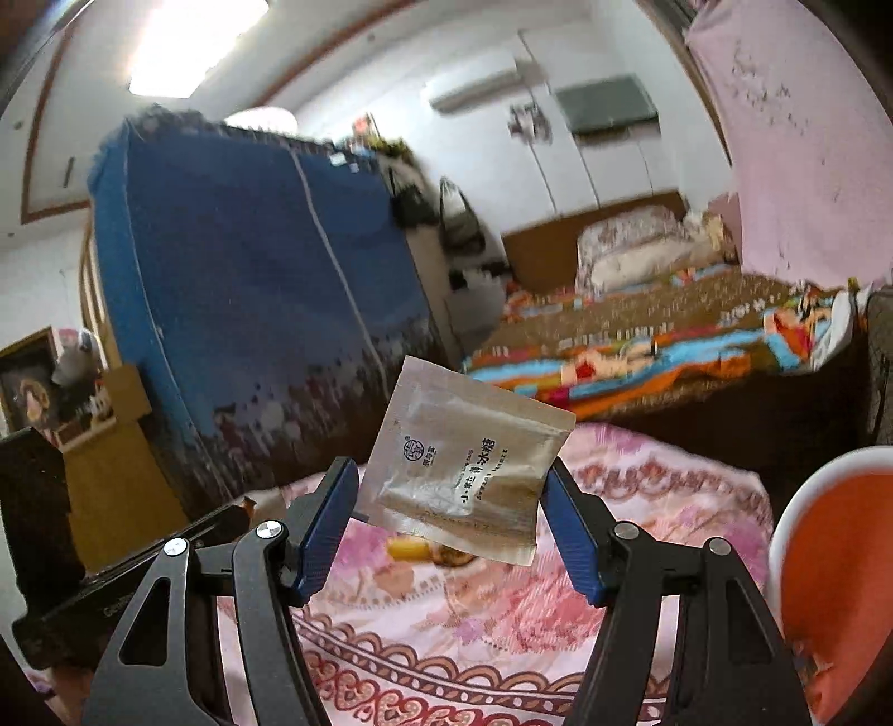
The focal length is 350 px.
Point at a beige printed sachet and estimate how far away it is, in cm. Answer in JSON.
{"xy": [466, 467], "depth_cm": 11.1}
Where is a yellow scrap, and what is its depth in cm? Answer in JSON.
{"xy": [411, 550], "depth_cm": 22.3}
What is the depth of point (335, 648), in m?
0.153
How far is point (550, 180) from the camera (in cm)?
217.2
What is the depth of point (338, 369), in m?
1.188
